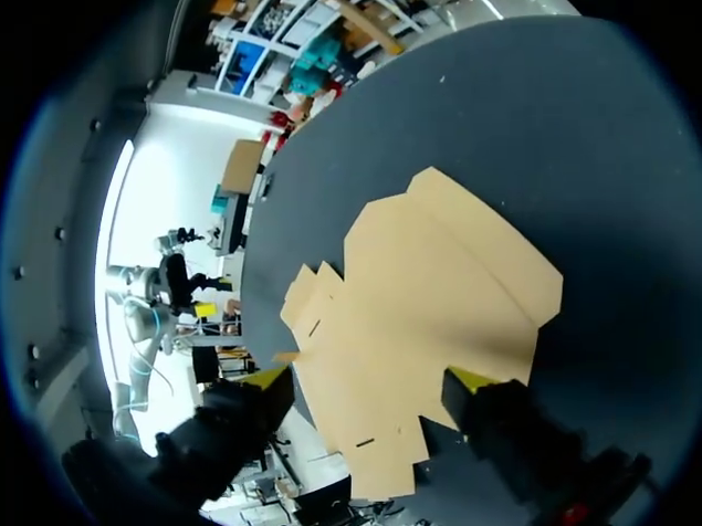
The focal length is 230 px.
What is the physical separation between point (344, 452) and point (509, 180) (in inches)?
15.70

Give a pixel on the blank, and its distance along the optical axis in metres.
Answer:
[428,318], 0.201 metres

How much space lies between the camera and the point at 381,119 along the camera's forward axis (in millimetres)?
299

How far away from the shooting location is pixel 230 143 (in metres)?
2.789

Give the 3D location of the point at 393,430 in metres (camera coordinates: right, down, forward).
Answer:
(0.044, 0.185, 0.205)

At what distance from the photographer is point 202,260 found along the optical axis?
2715 mm

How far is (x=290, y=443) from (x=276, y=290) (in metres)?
2.691

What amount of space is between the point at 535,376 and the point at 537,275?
76 millimetres

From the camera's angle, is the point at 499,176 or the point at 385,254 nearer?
the point at 499,176

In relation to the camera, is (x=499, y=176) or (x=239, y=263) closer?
(x=499, y=176)

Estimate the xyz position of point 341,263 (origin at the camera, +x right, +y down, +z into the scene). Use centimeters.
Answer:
(-1.4, 0.1, 32.3)

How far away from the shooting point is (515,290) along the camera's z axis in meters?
0.143

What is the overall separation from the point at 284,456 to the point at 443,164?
3450 millimetres

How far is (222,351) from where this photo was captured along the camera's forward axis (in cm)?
220.9

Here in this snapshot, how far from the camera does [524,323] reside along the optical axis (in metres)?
0.132

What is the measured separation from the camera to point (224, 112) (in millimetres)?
2455

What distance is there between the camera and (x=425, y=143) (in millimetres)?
231

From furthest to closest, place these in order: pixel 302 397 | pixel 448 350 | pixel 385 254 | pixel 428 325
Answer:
pixel 302 397, pixel 385 254, pixel 428 325, pixel 448 350
